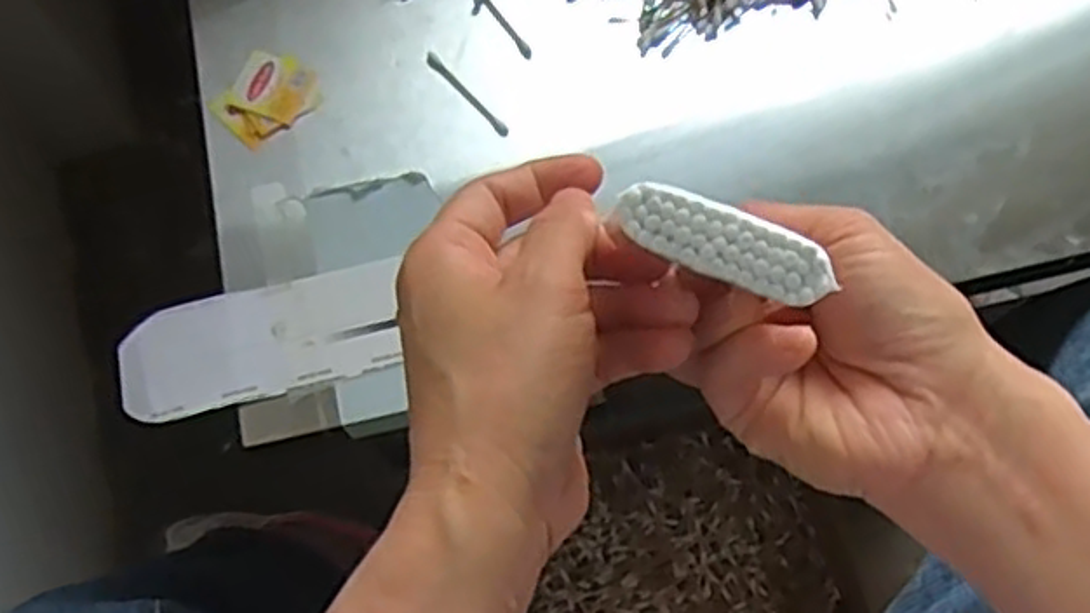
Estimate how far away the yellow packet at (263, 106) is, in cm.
58.9
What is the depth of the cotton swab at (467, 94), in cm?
58.8
